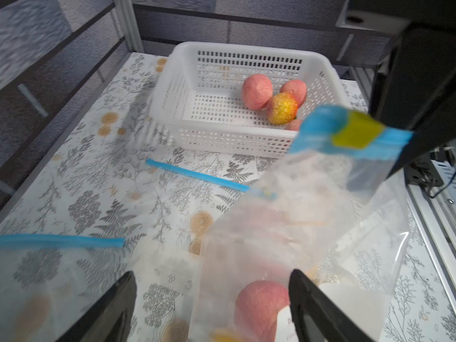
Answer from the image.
In which direction and by how much should the end effector translate sideways to align with the white basket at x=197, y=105 (centimetres)? Format: JSON Count right as positive.
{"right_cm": -3.3}
The blue zipper strip at x=217, y=181 is on the left or the right of the end effector? Format: JSON
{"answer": "right"}
Need the vertical delta between the gripper's pointing axis and the white basket in gripper coordinates. [centimetres] Format: JSON Use signs: + is up.
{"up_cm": 0.4}
How far ahead of the fingertips, along the gripper's axis, is the blue zipper strip at x=217, y=181 (centimetres)? Format: JSON
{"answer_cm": 26.1}
Along the approach direction, how far must the gripper still advance to reach the white basket (centimetres)? Format: JSON
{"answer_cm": 44.8}
